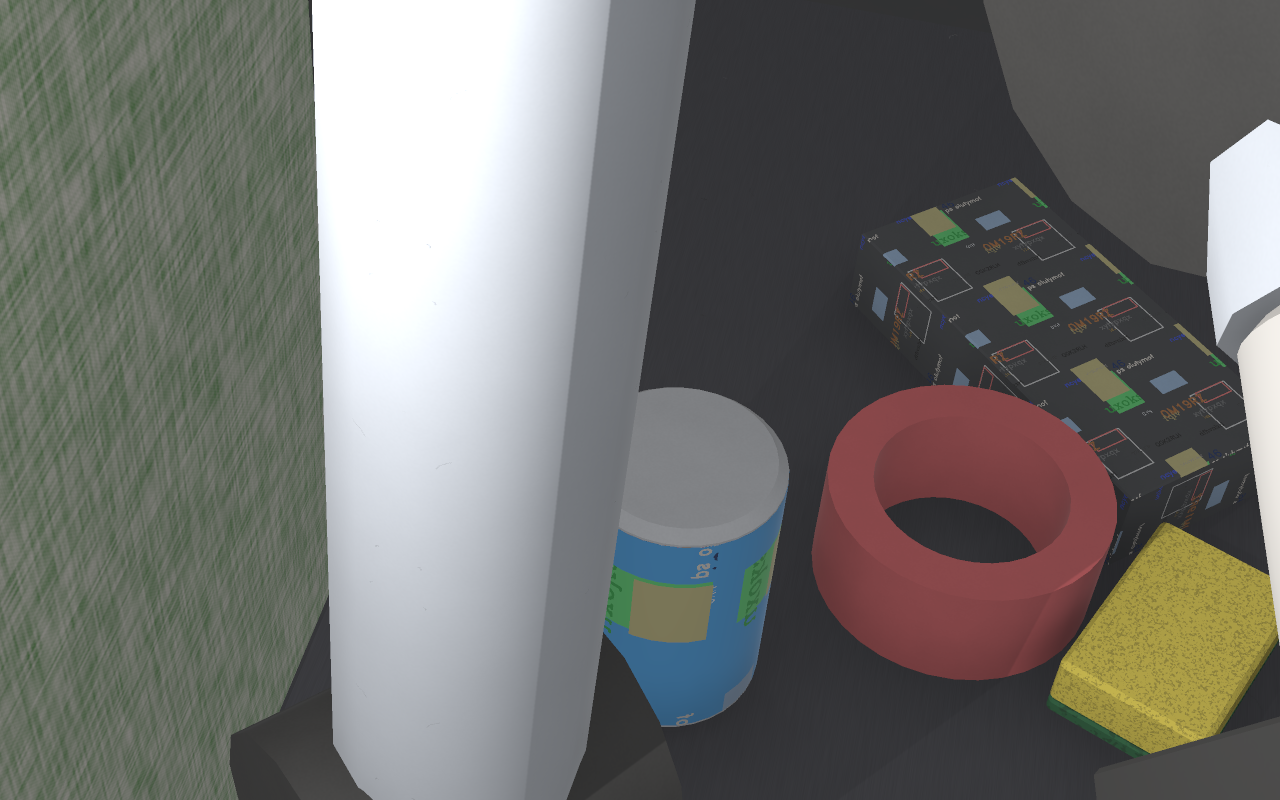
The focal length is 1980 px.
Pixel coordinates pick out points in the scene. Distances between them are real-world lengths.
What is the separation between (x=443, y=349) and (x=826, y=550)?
1.300ft

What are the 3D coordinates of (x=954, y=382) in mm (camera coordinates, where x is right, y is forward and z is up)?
(135, 851, 8)

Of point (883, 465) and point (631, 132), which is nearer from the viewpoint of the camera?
point (631, 132)

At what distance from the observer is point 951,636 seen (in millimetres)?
738

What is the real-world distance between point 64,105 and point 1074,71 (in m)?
0.60

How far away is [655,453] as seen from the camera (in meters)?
0.68

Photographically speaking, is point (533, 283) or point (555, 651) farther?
point (555, 651)

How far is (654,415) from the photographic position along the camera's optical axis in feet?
2.26

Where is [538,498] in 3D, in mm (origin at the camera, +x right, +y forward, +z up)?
(-22, 429, -21)

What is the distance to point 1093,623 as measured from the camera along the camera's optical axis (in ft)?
2.44

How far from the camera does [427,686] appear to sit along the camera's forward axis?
1.571 ft

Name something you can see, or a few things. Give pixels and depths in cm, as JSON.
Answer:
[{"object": "sponge", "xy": [1169, 647], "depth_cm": 73.7}]

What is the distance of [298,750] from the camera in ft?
1.77

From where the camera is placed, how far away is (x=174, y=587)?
1126 mm

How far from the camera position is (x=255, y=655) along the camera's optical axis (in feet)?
4.34

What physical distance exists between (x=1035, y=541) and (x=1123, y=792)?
1.646 feet

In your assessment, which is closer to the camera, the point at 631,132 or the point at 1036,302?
the point at 631,132

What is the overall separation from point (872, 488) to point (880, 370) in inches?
4.97
